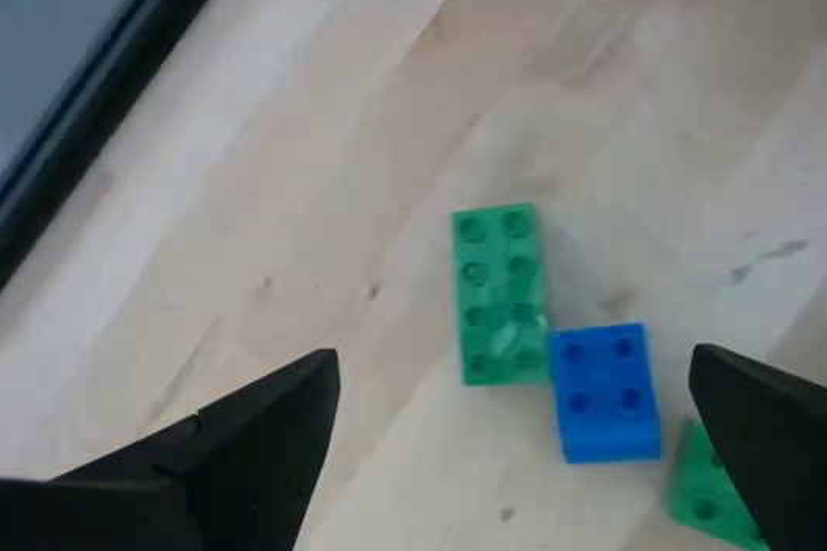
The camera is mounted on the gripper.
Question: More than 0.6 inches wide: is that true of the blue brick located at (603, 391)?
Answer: yes

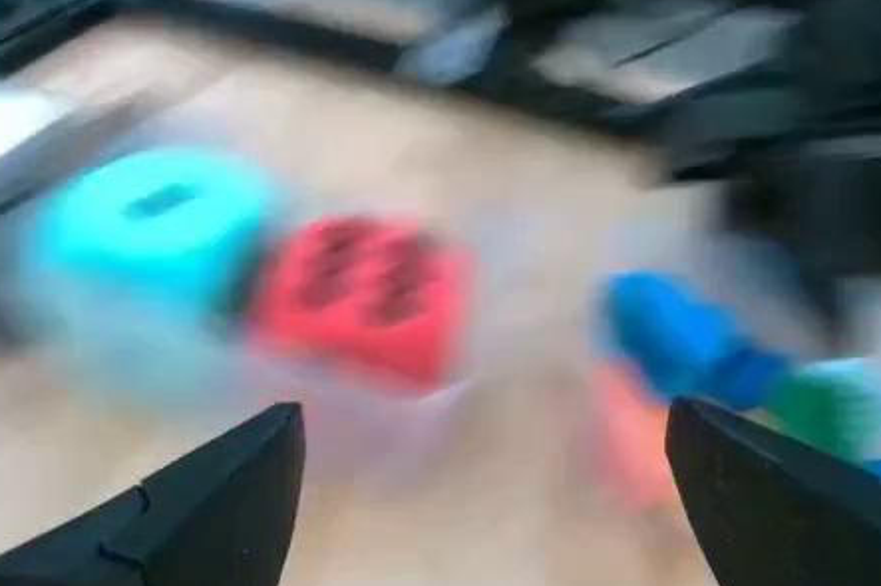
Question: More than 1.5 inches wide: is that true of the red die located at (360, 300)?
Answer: yes

